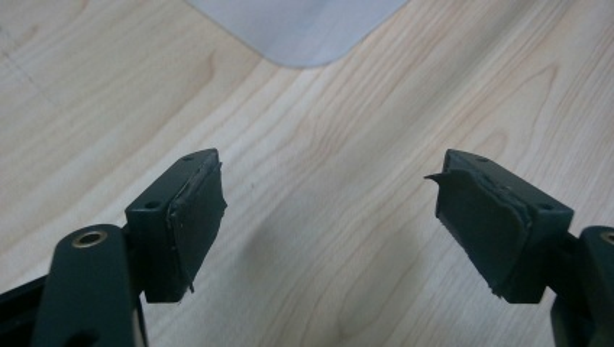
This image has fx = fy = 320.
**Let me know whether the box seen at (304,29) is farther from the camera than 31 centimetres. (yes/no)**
No

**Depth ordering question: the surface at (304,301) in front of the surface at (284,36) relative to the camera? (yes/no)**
Yes

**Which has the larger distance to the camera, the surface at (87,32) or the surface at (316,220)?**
The surface at (87,32)

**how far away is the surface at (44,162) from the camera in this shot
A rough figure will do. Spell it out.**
Fourteen centimetres

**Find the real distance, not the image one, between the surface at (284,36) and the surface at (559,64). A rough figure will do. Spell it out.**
Thirteen centimetres

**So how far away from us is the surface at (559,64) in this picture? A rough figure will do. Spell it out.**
Fifteen centimetres

